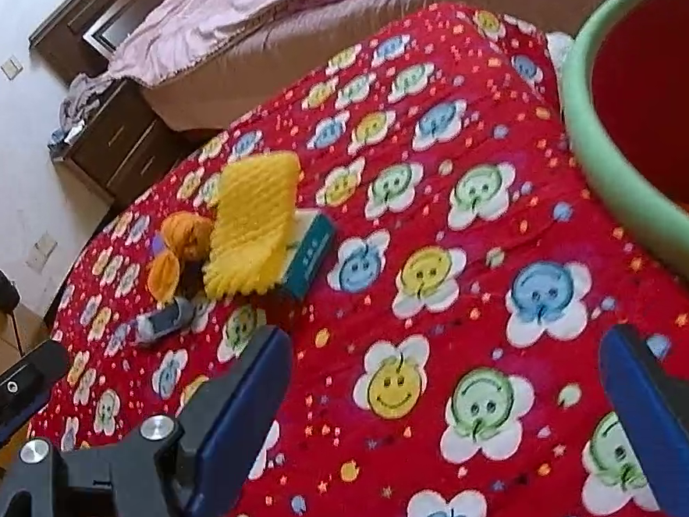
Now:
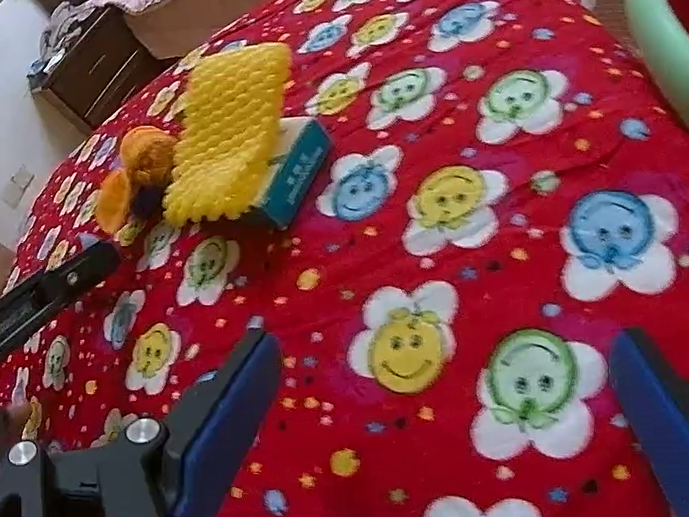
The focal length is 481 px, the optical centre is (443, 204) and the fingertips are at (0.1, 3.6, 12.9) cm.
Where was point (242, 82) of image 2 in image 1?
[264, 184]
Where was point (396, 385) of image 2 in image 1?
[386, 413]
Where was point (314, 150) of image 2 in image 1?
[323, 236]
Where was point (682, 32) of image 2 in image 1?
[603, 133]
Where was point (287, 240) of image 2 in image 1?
[304, 308]
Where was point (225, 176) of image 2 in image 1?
[254, 259]
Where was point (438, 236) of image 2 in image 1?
[416, 302]
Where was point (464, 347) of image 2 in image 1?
[434, 383]
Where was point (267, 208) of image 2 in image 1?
[288, 284]
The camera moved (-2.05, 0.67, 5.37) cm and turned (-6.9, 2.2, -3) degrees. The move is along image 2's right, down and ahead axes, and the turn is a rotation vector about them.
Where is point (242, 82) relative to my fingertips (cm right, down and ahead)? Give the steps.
Match in image 1: (264, 184)
Lens distortion: too large to triangulate
Depth ≈ 18.8 cm
Right of the camera ≈ -8.6 cm
Down from the camera ≈ -5.2 cm
Offset = (right, down, depth) - fingertips = (-8.6, -5.2, 18.8) - (0.1, 3.6, 12.9) = (-8.7, -8.8, 5.9) cm
Is that point where the fingertips would close? no
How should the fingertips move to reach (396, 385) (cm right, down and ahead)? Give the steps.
Match in image 1: (386, 413)
Lens distortion: too large to triangulate
Depth ≈ 14.1 cm
Right of the camera ≈ -1.4 cm
Down from the camera ≈ 5.6 cm
Offset = (right, down, depth) - fingertips = (-1.4, 5.6, 14.1) - (0.1, 3.6, 12.9) = (-1.5, 2.0, 1.2) cm
Is that point where the fingertips would close? no
